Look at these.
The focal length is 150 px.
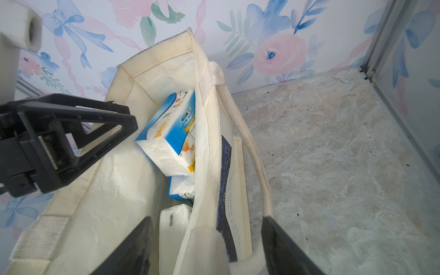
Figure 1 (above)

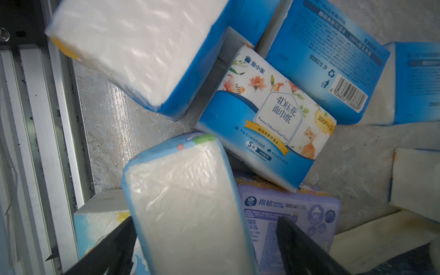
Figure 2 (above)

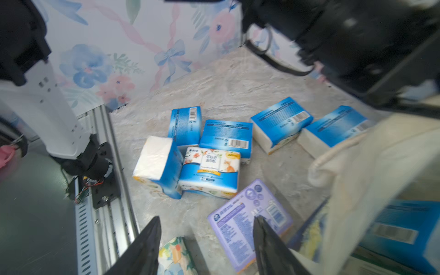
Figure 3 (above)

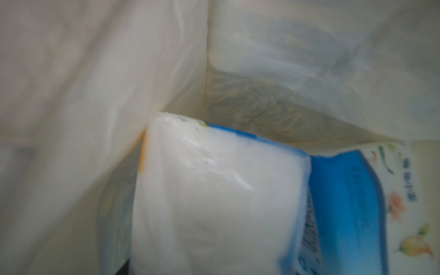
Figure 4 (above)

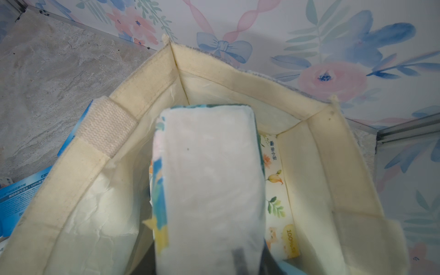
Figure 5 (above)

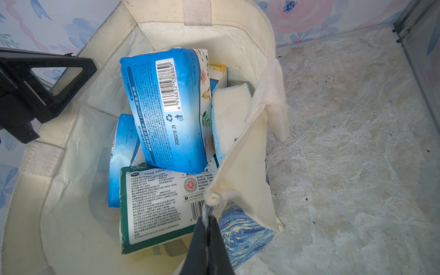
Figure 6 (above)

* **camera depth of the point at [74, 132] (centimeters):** 20.9
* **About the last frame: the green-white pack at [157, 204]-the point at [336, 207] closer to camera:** green-white pack at [157, 204]
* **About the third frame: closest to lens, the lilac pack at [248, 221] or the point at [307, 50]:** point at [307, 50]
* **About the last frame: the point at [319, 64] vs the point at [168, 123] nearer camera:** point at [168, 123]
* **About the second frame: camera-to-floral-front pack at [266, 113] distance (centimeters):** 15.1
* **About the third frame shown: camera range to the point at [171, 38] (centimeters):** 63.5
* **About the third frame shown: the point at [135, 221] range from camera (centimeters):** 38.1
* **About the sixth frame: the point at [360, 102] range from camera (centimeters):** 33.2
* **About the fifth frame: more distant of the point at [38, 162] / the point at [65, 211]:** point at [38, 162]
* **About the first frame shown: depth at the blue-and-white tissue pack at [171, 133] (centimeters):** 23.3
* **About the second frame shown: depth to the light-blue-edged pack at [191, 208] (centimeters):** 7.5
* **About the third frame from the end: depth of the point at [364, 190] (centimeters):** 8.3
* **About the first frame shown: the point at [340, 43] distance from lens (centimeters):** 41.7
